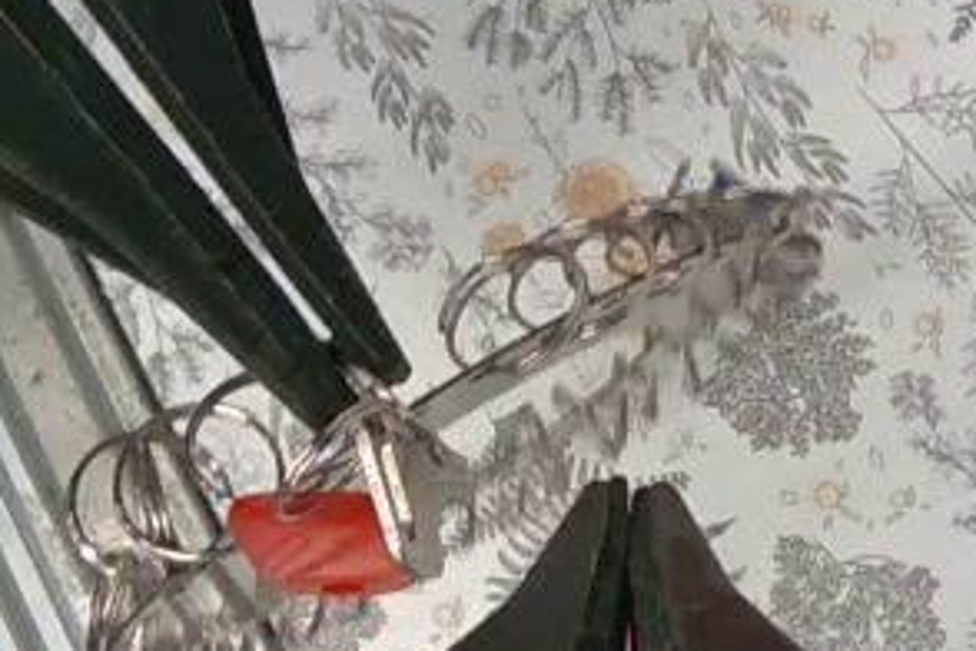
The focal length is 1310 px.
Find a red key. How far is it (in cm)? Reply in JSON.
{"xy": [313, 543], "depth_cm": 16.2}
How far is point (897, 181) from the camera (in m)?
0.49
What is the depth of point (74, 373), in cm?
48.5
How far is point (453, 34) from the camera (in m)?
0.50
